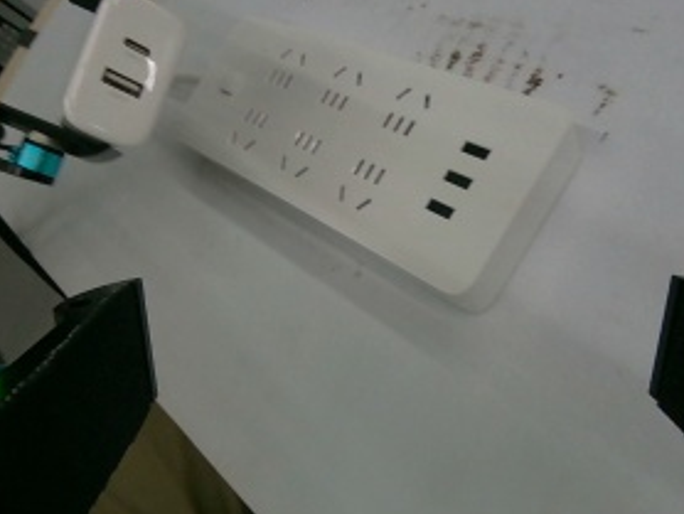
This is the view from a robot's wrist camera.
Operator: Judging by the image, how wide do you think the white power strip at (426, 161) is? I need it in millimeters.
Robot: Roughly 84 millimeters
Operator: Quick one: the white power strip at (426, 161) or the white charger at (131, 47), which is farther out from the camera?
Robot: The white power strip
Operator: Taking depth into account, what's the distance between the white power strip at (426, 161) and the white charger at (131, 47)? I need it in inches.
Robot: Roughly 4.8 inches
